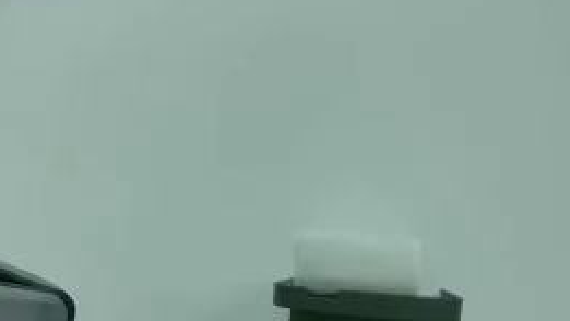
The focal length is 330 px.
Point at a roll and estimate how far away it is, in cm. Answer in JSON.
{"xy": [357, 258], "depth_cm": 26.5}
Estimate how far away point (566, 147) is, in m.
0.32
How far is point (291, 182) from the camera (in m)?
0.38
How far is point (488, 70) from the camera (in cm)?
35.5
